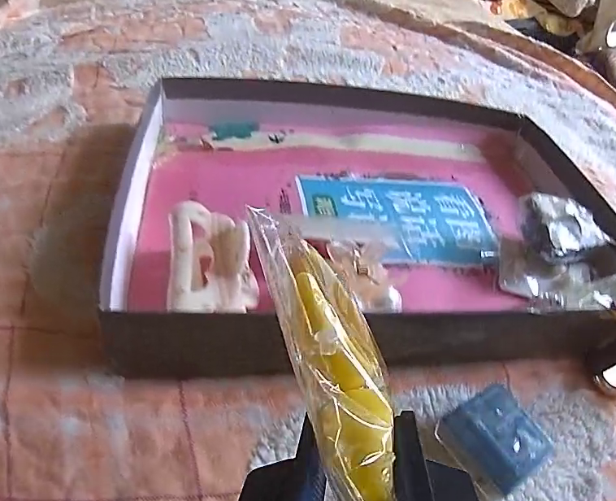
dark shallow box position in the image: (227,342)
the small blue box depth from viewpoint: 6.9 inches
